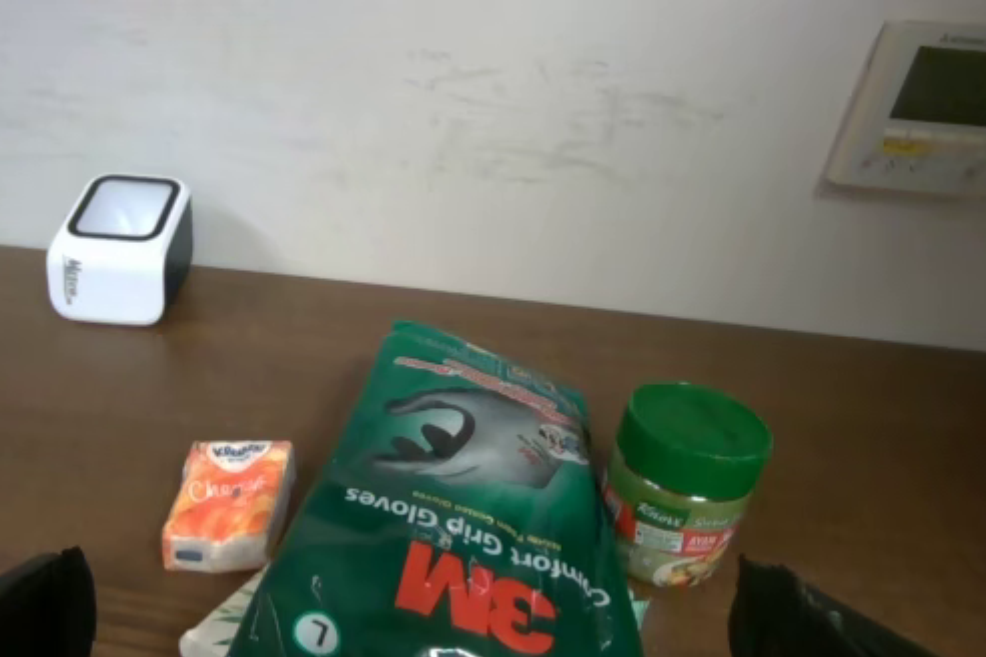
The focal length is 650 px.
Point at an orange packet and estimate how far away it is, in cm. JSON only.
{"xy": [239, 471], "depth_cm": 33.5}
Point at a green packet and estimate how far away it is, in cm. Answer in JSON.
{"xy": [439, 603], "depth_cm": 22.1}
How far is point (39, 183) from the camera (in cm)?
61.0
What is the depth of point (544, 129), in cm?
54.9
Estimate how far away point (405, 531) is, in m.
0.245
